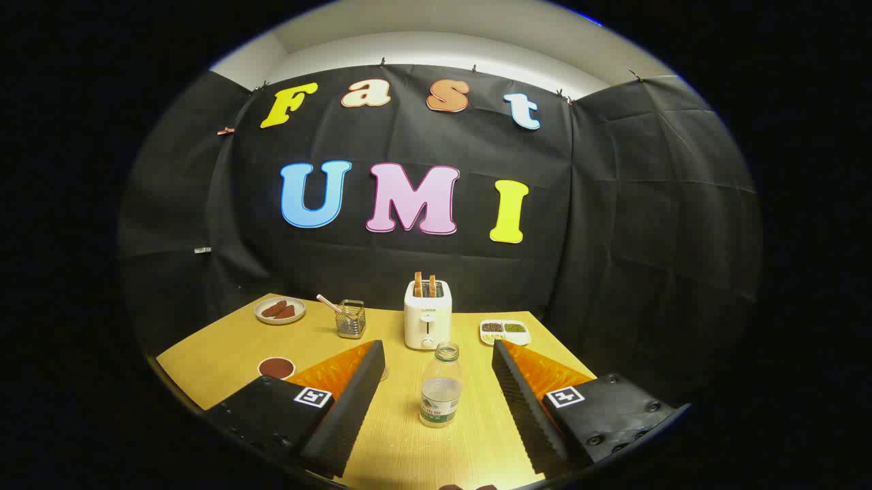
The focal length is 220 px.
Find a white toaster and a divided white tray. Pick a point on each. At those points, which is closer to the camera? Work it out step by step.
White toaster: pixel (425, 310), depth ≈ 50.9 cm
Divided white tray: pixel (519, 337), depth ≈ 57.7 cm
Compare the depths: 50.9 < 57.7
Closer to the camera: white toaster
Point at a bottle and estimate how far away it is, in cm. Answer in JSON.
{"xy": [443, 375], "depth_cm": 24.9}
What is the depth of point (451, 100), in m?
0.773
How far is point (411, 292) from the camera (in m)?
0.580
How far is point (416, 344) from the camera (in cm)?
52.6
